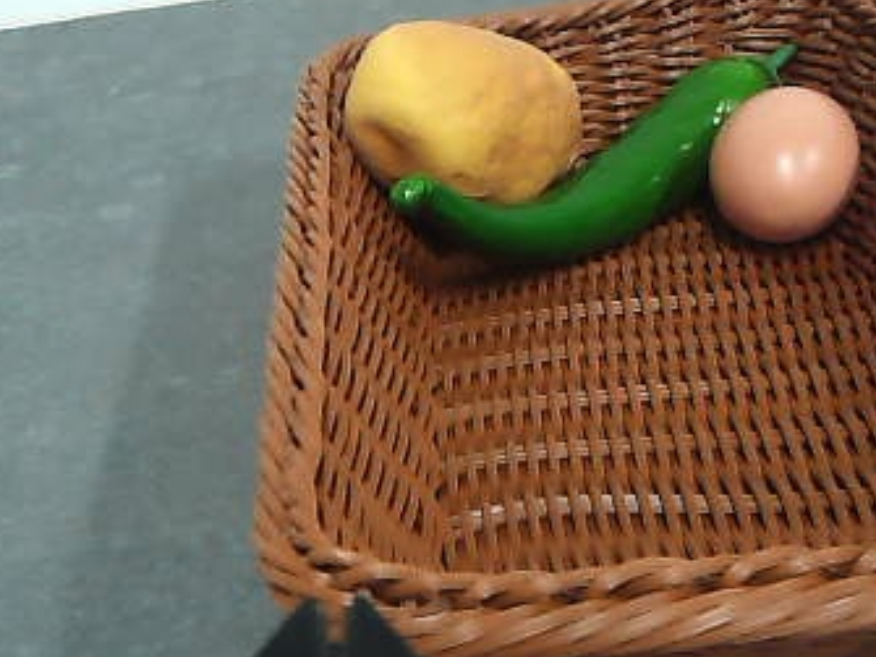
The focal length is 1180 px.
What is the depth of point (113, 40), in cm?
68.8
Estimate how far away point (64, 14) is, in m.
0.720
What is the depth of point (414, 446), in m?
0.304
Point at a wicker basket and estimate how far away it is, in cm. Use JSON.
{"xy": [696, 467], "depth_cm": 29.9}
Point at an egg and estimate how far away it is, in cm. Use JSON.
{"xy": [783, 153], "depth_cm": 35.4}
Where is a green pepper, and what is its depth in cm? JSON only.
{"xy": [649, 171], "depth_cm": 38.2}
